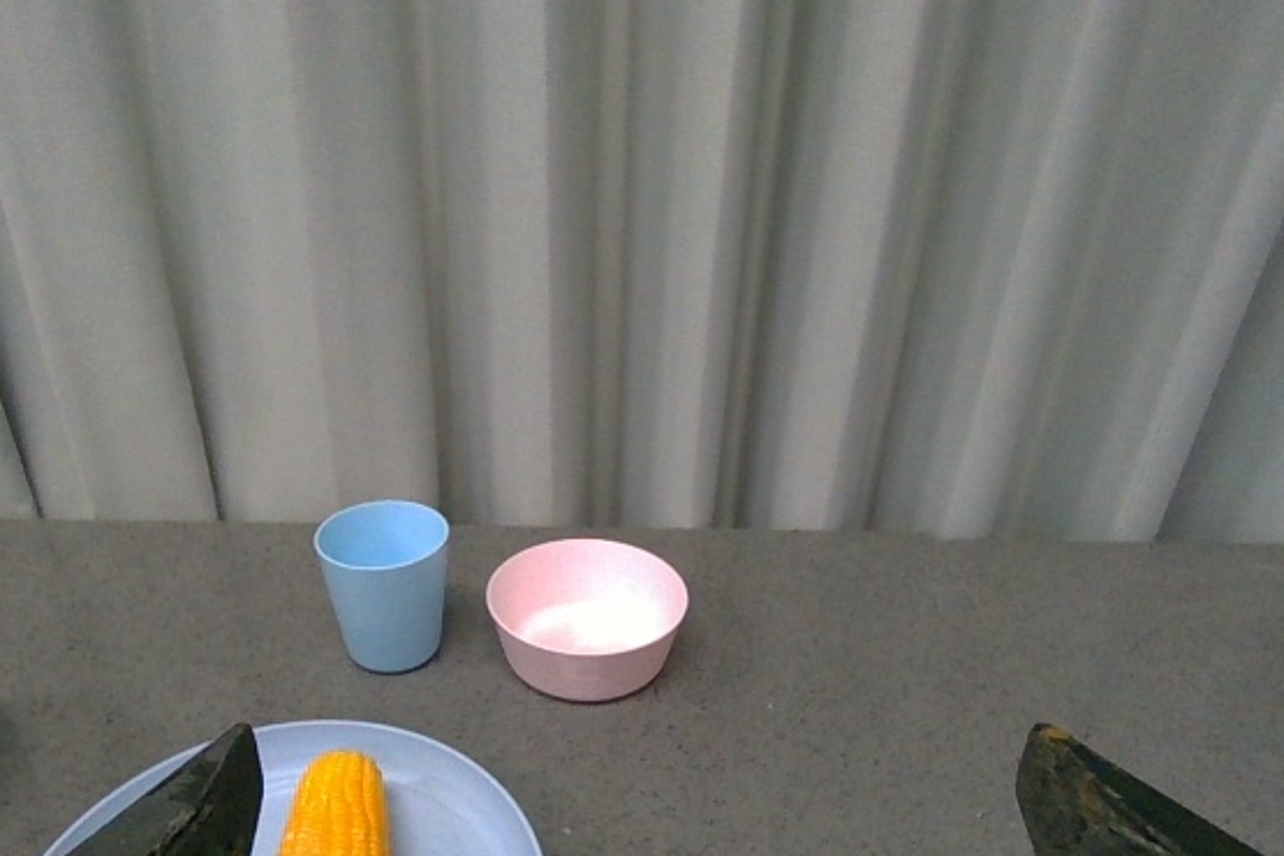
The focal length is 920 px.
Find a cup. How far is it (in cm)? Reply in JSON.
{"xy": [392, 588], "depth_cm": 51.3}
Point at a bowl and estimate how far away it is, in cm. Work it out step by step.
Pixel: (586, 611)
Opposite edges: (493, 620), (681, 620)
Size in pixels = 681 - 493 = 188 px
Physical size ≈ 11.3 cm
Distance = focal length · physical size / size in pixels = 920 · 11.3 / 188 = 55.3 cm
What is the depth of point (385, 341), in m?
0.644
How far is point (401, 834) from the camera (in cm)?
43.5
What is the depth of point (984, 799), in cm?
46.4
